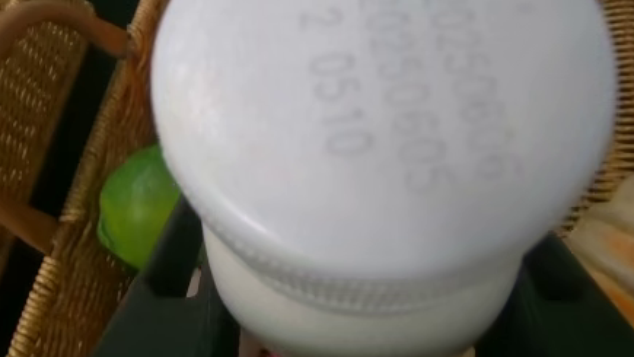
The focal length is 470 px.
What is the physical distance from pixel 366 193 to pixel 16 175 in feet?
1.030

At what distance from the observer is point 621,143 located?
0.253 m

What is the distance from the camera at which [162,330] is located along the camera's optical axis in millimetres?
83

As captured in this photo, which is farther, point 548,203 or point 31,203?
point 31,203

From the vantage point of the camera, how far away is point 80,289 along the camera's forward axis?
22.3 cm

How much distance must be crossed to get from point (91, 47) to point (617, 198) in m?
0.358

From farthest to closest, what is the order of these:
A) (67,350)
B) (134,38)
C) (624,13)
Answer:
(624,13) → (134,38) → (67,350)

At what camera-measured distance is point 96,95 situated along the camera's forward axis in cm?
34.1

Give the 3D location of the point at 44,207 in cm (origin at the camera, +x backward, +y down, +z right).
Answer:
(-31.0, 1.9, -18.1)

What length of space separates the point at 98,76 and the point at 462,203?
35.3 cm

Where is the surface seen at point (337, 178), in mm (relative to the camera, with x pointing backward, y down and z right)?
(-56, 0, 2)

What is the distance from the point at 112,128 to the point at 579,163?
0.228 m

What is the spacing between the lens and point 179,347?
0.262 feet

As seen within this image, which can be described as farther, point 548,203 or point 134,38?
point 134,38

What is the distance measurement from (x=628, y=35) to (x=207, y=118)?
302mm

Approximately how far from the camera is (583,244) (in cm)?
17.5

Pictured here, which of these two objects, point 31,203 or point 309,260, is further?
point 31,203

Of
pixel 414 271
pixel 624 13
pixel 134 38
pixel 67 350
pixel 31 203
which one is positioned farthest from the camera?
pixel 31 203

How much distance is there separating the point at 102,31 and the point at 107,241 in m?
0.109

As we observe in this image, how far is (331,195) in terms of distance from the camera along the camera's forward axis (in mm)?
56

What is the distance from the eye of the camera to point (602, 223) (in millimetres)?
178

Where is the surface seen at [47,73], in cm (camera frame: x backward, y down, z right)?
(-32.3, -7.3, -18.8)

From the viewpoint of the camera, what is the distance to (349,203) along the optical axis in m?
0.056
